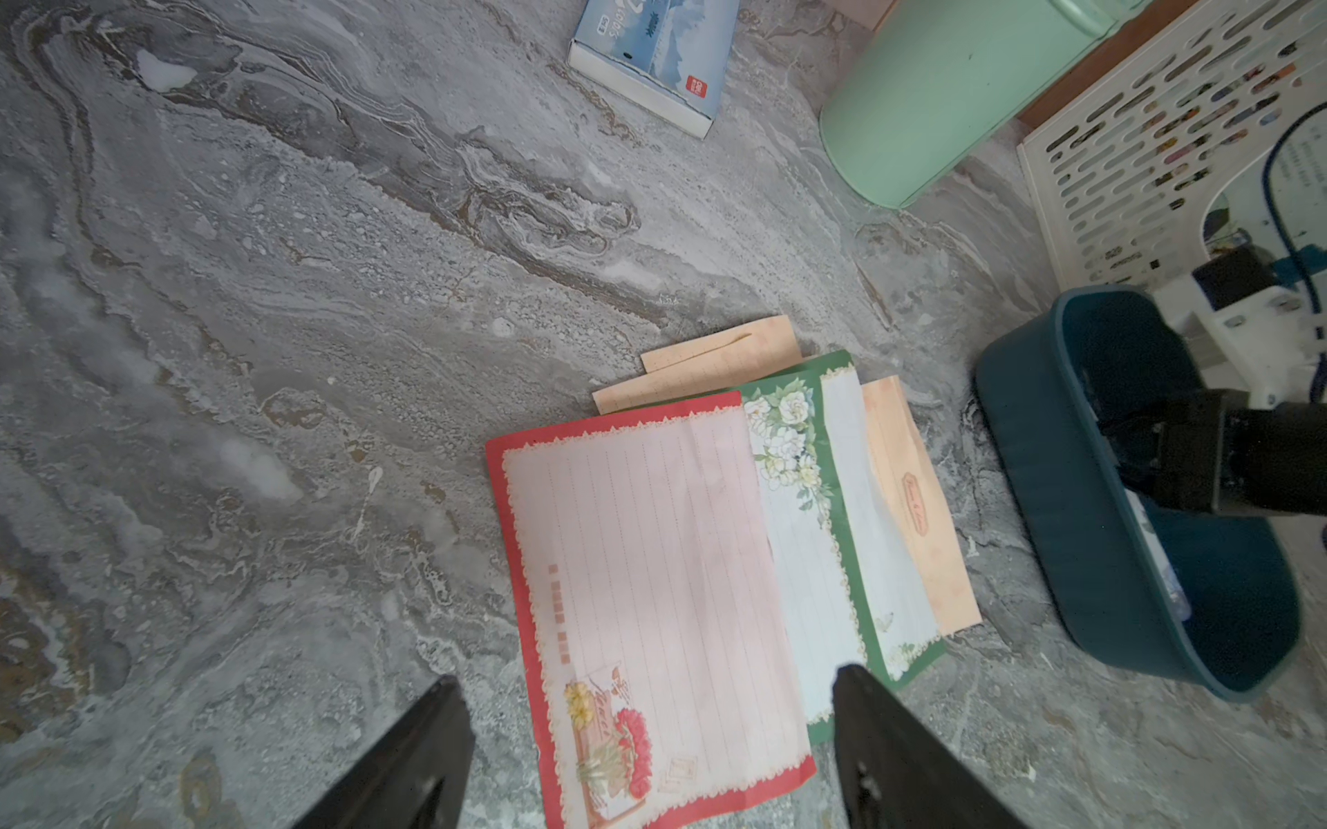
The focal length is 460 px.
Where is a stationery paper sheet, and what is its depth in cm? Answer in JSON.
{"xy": [661, 675], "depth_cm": 21.4}
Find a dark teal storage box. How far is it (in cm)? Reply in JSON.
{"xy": [1099, 358], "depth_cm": 37.1}
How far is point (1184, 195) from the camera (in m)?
0.352
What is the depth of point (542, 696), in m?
0.197
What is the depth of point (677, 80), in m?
0.299
